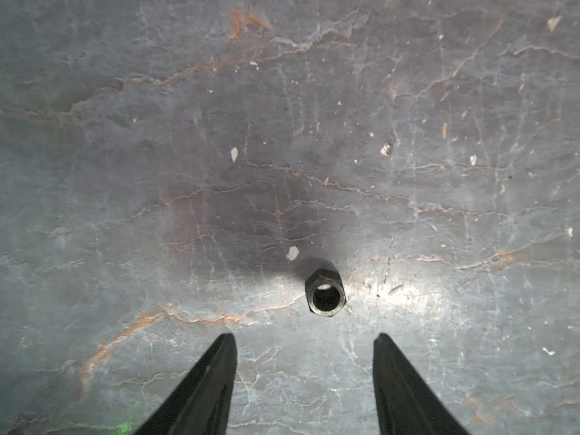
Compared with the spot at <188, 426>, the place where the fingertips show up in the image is higher.
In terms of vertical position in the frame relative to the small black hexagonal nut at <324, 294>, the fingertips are further down.
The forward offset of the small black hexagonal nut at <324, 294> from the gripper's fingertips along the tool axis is 4.1 cm.
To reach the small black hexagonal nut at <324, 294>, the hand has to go right.
